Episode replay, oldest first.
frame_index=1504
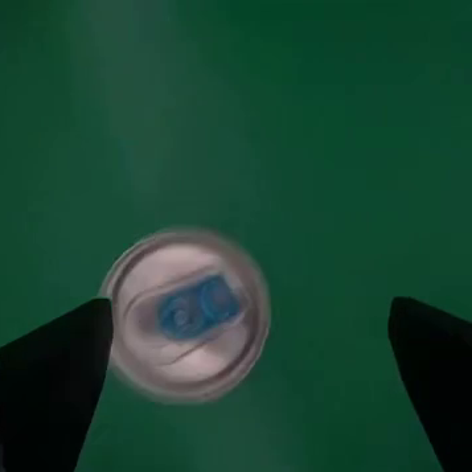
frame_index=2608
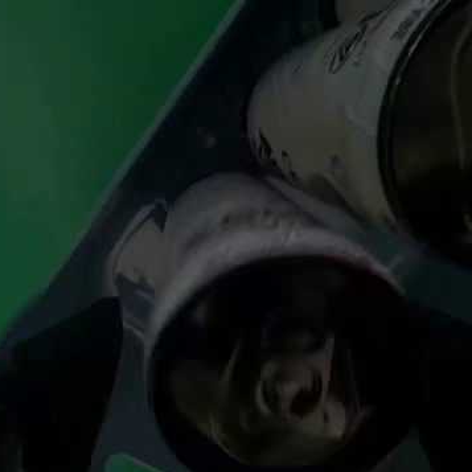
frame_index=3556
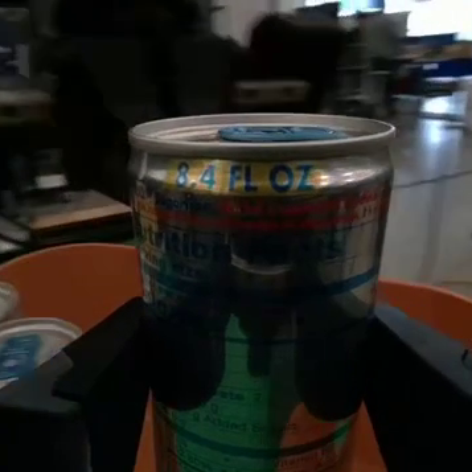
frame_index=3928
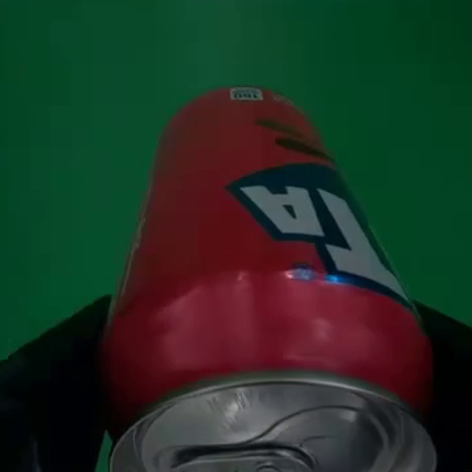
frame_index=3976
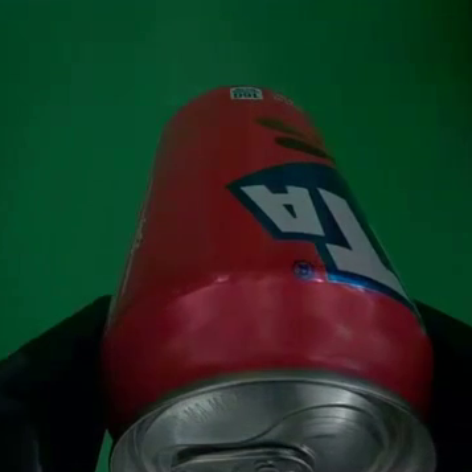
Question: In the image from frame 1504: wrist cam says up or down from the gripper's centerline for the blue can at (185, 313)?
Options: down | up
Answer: down

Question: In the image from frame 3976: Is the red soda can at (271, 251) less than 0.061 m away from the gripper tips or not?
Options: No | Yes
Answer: Yes

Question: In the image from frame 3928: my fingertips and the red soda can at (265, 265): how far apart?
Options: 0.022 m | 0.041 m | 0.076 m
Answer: 0.041 m

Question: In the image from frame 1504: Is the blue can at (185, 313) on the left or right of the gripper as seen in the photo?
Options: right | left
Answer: left

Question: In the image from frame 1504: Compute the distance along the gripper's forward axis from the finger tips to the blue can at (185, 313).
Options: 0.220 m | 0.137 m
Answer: 0.137 m

